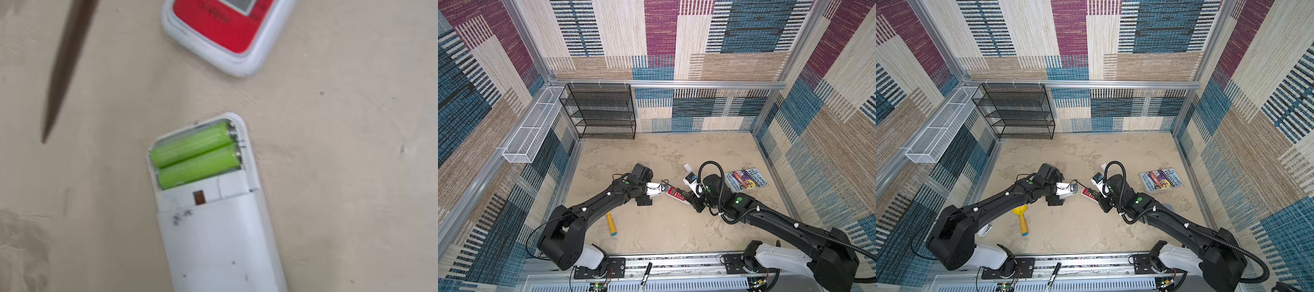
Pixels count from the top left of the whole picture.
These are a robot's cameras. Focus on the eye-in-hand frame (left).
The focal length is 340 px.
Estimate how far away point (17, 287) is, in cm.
25.0
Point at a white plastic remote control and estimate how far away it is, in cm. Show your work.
Location: (231, 283)
Edge pixels: (173, 286), (280, 260)
Apparent size = sqrt((280 - 173)**2 + (286 - 260)**2) = 110 px
Actual size ~ 5.5 cm
Depth = focal length * actual size / apparent size = 340 * 5.5 / 110 = 17.0 cm
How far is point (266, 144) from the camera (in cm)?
15.9
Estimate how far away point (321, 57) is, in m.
0.145
